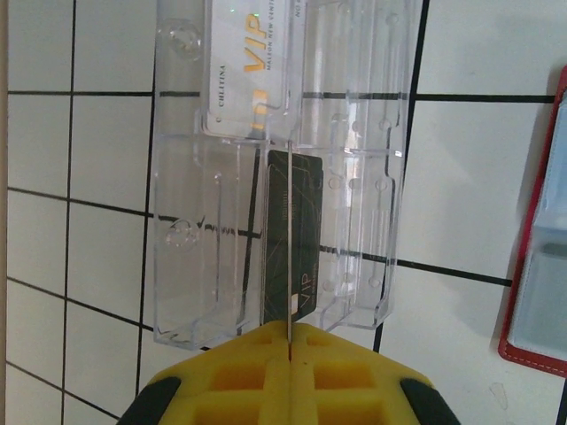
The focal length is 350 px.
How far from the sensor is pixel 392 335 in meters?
0.22

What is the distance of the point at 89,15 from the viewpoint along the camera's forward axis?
307 millimetres

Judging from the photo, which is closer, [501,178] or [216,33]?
[216,33]

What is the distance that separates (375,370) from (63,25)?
393 millimetres

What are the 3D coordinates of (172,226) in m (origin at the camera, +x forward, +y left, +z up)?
(0.285, 0.089, -0.010)

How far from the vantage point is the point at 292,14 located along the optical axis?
0.17m

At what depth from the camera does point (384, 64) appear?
0.21m

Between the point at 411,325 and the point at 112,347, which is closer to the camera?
the point at 411,325

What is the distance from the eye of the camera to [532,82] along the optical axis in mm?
182

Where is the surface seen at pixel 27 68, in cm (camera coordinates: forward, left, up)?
(34.5, 25.2, 14.5)

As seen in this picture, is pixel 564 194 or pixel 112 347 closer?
pixel 564 194

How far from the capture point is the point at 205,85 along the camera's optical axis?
151 millimetres

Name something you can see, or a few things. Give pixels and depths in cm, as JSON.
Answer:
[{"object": "silver card", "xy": [252, 62], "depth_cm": 16.3}, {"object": "dark card", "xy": [306, 230], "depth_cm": 19.0}]

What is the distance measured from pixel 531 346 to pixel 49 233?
405 millimetres

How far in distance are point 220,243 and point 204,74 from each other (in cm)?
14.4

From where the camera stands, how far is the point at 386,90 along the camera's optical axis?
211mm

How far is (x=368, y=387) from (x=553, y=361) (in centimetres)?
17.6

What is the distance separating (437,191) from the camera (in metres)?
0.20
